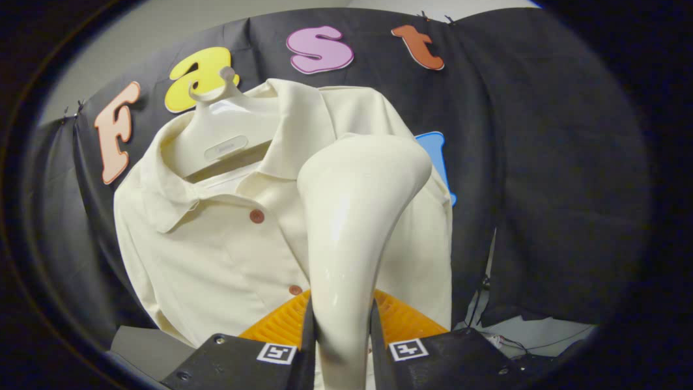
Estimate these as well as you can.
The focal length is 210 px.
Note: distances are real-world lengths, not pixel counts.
Let me check the distance from point (256, 55) to point (518, 246).
Answer:
About 128.3 centimetres.
What's the 3D distance point (503, 124) to point (486, 142)?
Answer:
approx 15.3 centimetres
Depth-wise, which is further back, point (503, 101) or point (256, 55)?
Answer:
It would be point (503, 101).
